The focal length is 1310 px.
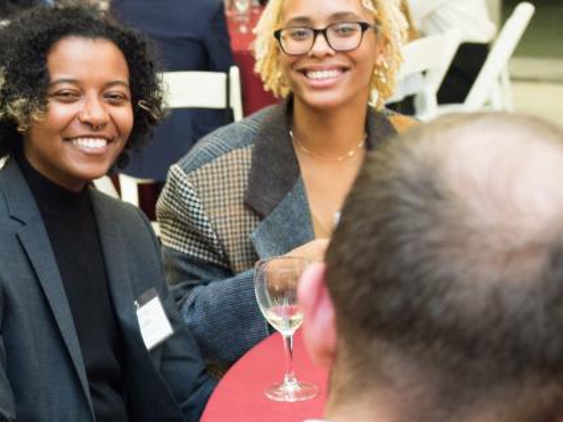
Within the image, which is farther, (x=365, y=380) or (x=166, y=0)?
(x=166, y=0)

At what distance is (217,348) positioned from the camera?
2.66m

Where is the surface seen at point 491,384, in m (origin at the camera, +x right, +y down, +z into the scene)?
(0.13, 0.11, 0.83)

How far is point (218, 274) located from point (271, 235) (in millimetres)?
158

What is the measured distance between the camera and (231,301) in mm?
2623

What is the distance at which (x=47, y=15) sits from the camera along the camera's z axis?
8.65ft

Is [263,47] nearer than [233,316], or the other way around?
[233,316]

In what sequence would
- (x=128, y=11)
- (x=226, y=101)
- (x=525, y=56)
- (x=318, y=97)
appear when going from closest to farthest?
(x=318, y=97) < (x=226, y=101) < (x=128, y=11) < (x=525, y=56)

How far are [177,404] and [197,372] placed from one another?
11 centimetres

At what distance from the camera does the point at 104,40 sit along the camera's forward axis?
2651 mm

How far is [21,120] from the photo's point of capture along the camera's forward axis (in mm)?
2525

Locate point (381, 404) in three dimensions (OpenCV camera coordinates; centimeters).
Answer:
(6, 12, 84)

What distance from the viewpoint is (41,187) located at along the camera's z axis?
8.31ft

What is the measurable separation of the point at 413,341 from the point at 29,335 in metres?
1.60

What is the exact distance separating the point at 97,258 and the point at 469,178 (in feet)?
5.82

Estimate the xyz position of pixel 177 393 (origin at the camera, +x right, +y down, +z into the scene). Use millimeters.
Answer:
(-210, 367, 2627)

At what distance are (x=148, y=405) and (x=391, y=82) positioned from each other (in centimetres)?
108

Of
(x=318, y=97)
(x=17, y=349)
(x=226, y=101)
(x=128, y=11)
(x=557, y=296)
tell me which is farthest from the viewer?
(x=128, y=11)

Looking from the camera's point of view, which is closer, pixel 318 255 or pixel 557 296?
pixel 557 296

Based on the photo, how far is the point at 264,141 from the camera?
9.38 ft

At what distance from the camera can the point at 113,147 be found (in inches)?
102

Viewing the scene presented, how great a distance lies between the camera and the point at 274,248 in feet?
9.01

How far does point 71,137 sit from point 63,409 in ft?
1.75
